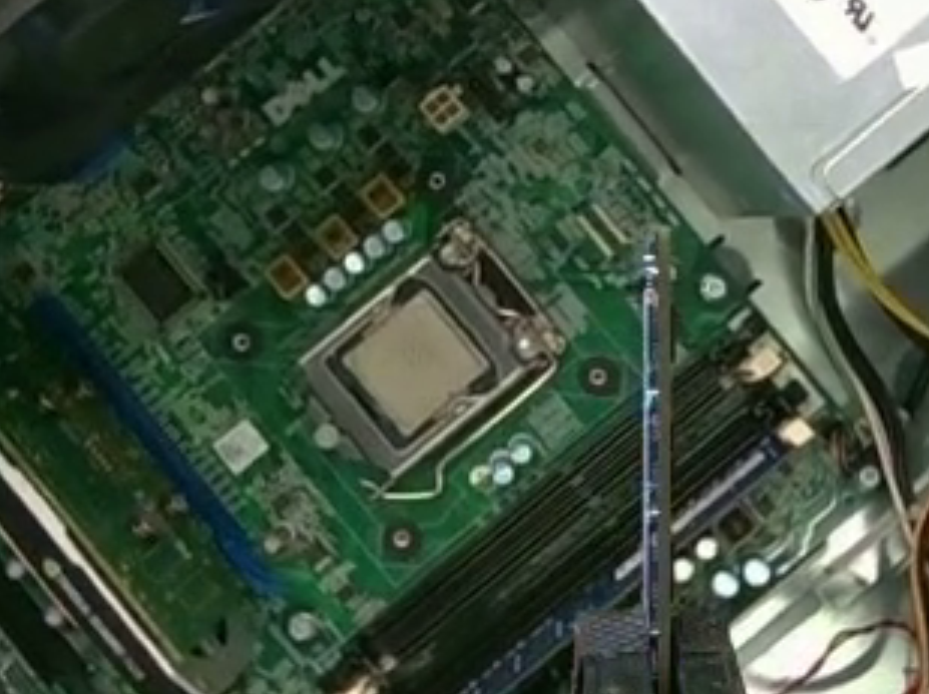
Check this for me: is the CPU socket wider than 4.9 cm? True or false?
True
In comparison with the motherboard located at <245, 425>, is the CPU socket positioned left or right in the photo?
Right
